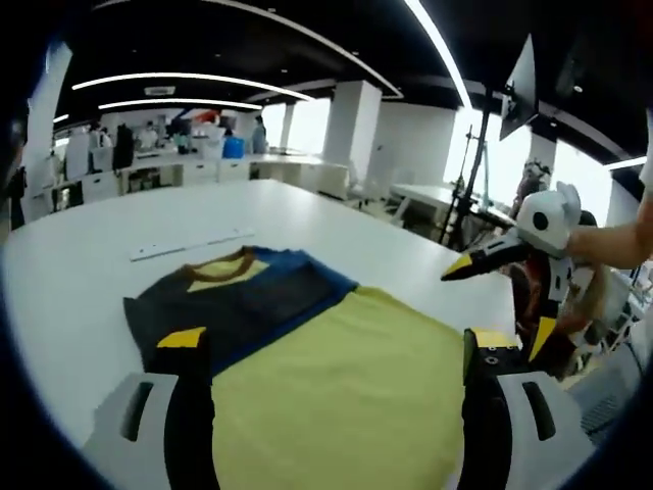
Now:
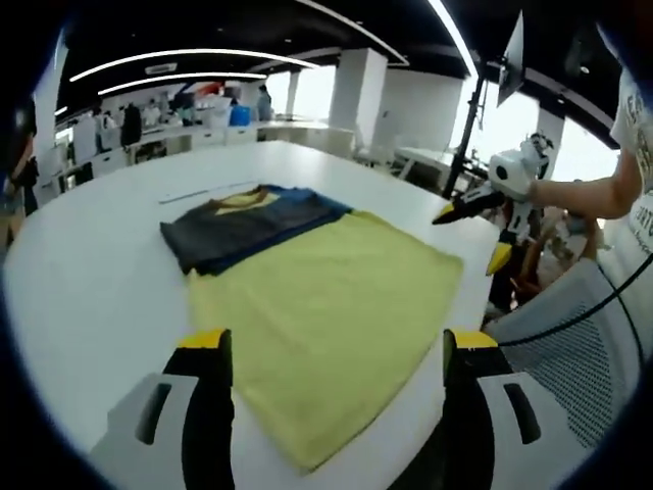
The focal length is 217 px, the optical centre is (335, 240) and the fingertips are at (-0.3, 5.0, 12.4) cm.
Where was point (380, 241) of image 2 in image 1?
[393, 331]
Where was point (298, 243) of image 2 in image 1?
[294, 342]
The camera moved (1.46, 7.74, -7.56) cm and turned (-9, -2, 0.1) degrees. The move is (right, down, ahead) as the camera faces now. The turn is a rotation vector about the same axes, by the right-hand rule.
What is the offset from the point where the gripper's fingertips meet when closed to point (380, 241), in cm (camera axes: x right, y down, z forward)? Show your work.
In image 1: (393, 331)
Lens distortion: too large to triangulate
Estimated depth ≈ 35.7 cm
Right of the camera = (x − centre x) × depth ÷ focal length = (380 − 335) × 35.7 ÷ 217 = 7.4 cm
Down from the camera = (y − centre y) × depth ÷ focal length = (241 − 240) × 35.7 ÷ 217 = 0.2 cm
Offset = (right, down, depth) − fingertips = (7.4, 0.2, 35.7) − (-0.3, 5.0, 12.4) = (7.7, -4.8, 23.3) cm
Between the fingers? no
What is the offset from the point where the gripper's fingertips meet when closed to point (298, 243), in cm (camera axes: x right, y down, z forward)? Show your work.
In image 1: (294, 342)
Lens distortion: too large to triangulate
Estimated depth ≈ 31.4 cm
Right of the camera ≈ -5.5 cm
Down from the camera ≈ 0.4 cm
Offset = (right, down, depth) − fingertips = (-5.5, 0.4, 31.4) − (-0.3, 5.0, 12.4) = (-5.2, -4.6, 19.0) cm
Between the fingers? no
